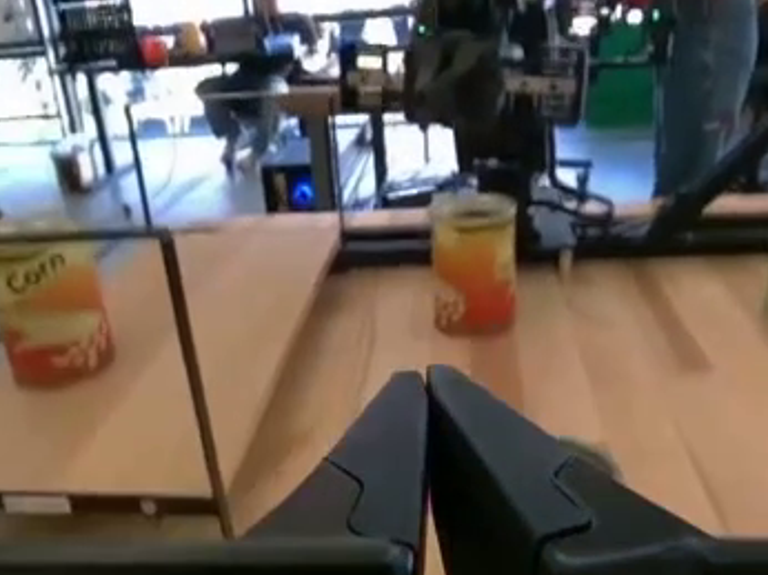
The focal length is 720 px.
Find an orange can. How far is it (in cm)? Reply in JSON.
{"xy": [471, 218], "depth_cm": 53.8}
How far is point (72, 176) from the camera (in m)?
3.719
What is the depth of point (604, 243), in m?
0.689
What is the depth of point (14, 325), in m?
0.414
